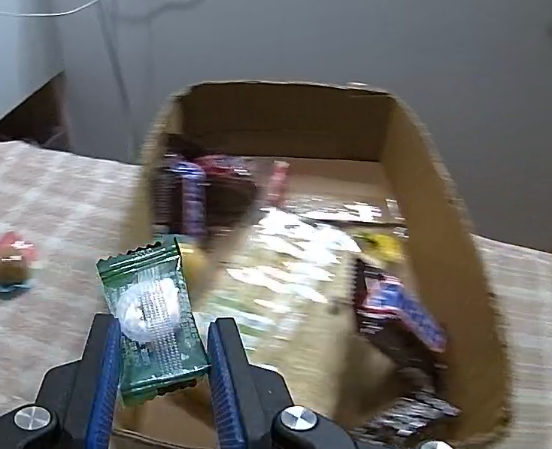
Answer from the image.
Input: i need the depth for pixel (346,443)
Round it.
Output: 8 centimeters
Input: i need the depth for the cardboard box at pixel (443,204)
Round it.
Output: 25 centimeters
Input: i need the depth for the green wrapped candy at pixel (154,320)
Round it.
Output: 12 centimeters
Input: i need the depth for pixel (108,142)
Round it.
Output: 84 centimeters
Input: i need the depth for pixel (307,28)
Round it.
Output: 62 centimeters
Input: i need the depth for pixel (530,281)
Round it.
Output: 28 centimeters
